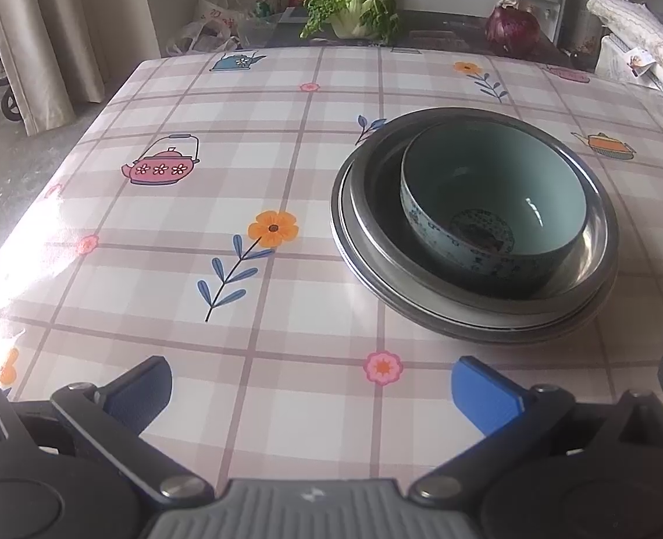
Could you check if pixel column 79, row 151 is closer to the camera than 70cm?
Yep.

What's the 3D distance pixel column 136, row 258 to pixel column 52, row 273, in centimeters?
~7.4cm.

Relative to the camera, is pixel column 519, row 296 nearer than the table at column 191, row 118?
Yep.

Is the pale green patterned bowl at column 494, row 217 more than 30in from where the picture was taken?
Nope.

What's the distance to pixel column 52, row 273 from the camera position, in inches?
~11.1in.

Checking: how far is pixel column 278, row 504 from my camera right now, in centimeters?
~5.7cm.

